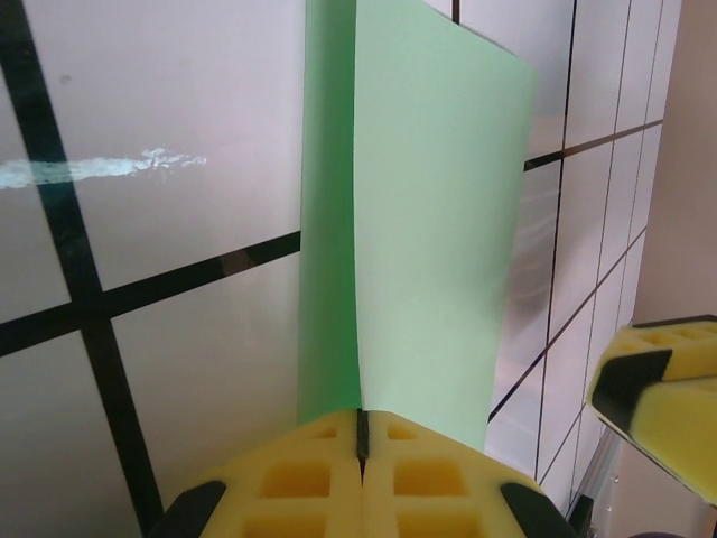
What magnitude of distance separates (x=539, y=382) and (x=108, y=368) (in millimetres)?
221

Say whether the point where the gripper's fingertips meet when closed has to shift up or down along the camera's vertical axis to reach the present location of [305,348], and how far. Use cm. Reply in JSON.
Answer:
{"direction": "up", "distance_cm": 1.8}

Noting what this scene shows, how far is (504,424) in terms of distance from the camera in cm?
20.1

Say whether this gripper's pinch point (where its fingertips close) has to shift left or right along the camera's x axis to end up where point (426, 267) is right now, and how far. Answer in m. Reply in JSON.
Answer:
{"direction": "right", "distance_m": 0.018}

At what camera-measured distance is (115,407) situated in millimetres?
64

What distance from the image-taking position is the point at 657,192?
462 millimetres

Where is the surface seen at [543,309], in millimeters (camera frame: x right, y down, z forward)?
(92, 19, 217)

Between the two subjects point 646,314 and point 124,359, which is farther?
point 646,314

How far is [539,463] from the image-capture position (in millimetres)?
263

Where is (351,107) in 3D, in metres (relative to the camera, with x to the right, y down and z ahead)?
(-0.001, -0.033, 0.090)

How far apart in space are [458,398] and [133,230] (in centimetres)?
12.5

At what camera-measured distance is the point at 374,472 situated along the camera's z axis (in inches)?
2.62

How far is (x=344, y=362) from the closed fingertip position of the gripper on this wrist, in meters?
0.016

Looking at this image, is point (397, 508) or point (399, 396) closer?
point (397, 508)

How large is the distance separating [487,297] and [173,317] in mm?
120

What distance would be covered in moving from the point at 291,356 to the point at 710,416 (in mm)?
95

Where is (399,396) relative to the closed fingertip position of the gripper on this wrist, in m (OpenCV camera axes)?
(0.011, 0.000, 0.029)

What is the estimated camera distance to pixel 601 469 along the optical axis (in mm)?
474

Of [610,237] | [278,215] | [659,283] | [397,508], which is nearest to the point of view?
[397,508]

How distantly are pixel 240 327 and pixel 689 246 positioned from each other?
0.541 m

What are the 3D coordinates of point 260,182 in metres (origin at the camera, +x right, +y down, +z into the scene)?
(-0.017, -0.016, 0.077)

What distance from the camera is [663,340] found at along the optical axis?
0.454 feet

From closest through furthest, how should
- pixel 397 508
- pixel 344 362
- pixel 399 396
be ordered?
1. pixel 397 508
2. pixel 344 362
3. pixel 399 396

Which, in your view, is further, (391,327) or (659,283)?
(659,283)

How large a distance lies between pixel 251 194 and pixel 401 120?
4.5 cm

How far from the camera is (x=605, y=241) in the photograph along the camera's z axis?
0.303 m

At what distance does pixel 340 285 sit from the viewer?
0.318ft
